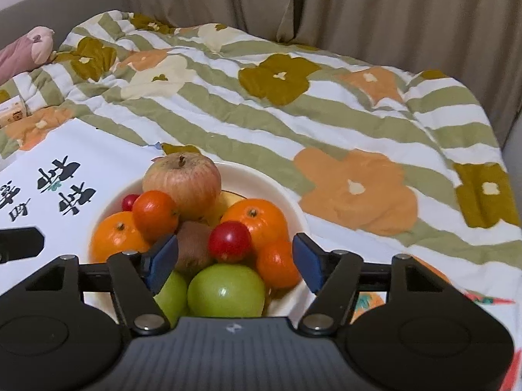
The red fruit @ 229,238 lies at roughly 0.20 meters from the camera.
Width-wise, the red fruit @ 229,238 comes in at 0.03 meters.
Measured from the camera, the apple @ 225,290 is 0.18 meters away.
